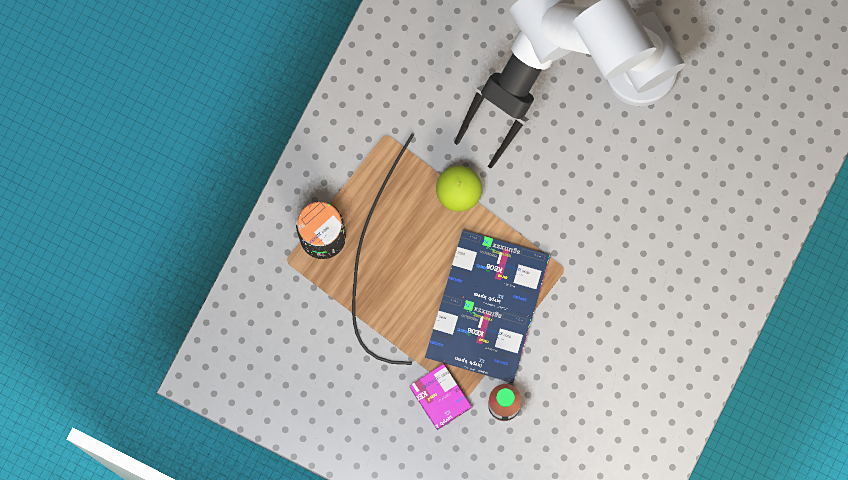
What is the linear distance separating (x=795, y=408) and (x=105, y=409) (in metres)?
1.42

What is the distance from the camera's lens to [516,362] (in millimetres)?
4742

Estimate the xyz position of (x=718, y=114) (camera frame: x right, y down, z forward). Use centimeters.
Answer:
(51.7, -22.0, 482.6)

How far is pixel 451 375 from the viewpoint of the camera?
4.75 metres

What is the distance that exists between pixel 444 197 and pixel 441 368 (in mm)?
295

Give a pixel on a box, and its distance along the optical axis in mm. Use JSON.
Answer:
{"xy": [440, 397], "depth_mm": 4715}

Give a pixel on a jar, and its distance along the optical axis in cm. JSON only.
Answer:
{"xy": [321, 230], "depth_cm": 465.7}

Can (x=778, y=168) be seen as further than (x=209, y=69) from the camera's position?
No

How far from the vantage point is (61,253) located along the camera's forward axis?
5.71m

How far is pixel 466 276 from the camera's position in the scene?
4.77 meters

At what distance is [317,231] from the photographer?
4657mm

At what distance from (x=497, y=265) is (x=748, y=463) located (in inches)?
42.80

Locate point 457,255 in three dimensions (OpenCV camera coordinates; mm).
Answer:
(58, 27, 4774)

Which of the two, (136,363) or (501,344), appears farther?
(136,363)

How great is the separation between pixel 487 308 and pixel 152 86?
50.92 inches

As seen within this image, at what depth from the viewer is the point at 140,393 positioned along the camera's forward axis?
18.562 ft

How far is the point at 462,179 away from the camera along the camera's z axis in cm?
473.4

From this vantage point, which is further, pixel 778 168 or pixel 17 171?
pixel 17 171

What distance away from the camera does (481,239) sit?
4778 mm
